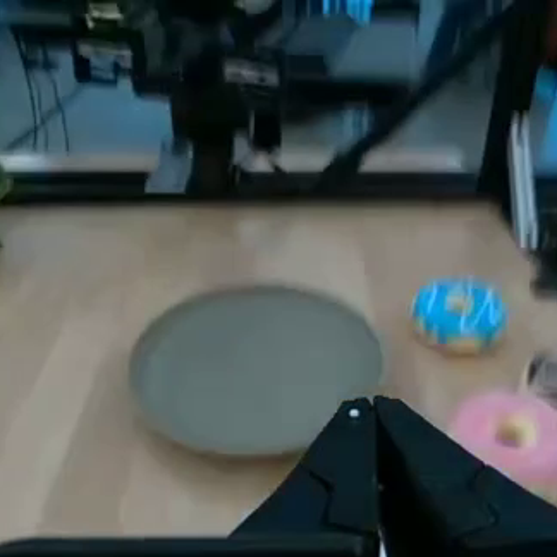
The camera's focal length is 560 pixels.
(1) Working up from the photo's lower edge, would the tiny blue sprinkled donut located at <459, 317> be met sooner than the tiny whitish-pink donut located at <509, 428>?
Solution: no
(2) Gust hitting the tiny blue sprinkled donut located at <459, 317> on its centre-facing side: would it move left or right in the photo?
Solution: right
